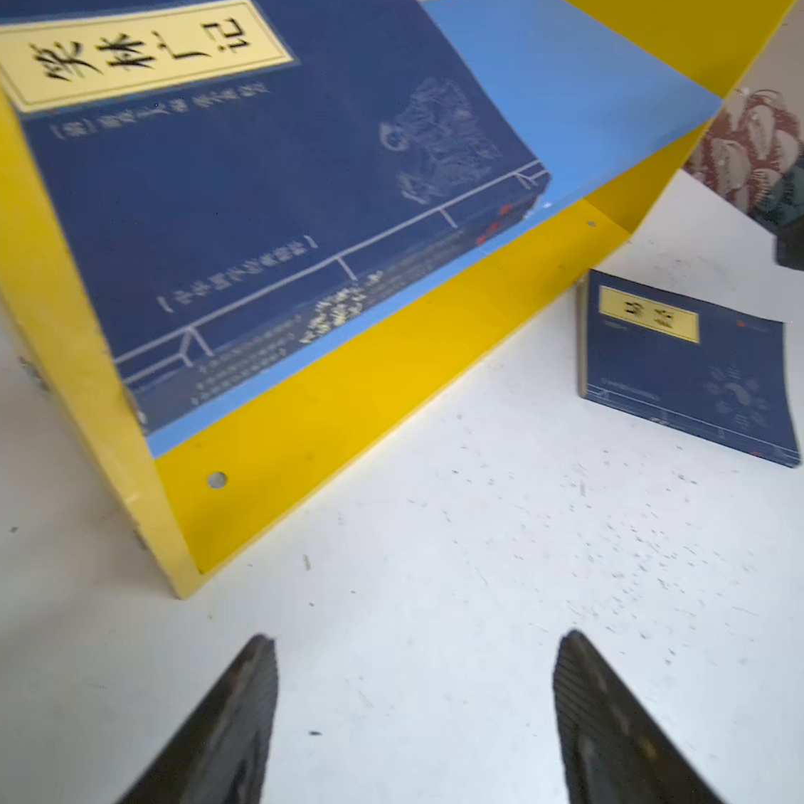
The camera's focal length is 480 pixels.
Q1. Which way is the navy book at (681, 361), left or right of the gripper jaws?
A1. right

Q2. how far forward along the approach axis is the navy book at (681, 361) relative to the finger tips
[m]
A2. 0.313

